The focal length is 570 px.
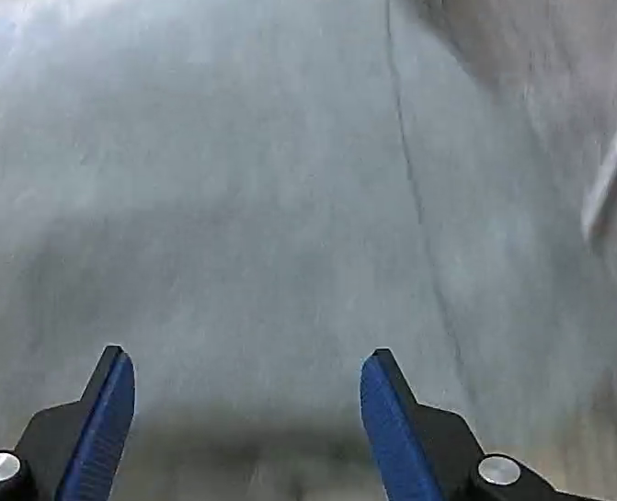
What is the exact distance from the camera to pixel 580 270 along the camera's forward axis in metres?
0.23

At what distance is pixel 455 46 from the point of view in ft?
0.82

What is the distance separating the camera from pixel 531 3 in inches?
9.43

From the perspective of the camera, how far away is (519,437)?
8.85 inches

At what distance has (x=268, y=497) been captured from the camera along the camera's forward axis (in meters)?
0.26

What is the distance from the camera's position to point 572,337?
22.3cm

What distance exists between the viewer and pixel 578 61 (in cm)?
23.2

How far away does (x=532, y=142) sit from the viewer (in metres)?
0.23

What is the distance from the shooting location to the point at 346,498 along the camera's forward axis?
254 millimetres
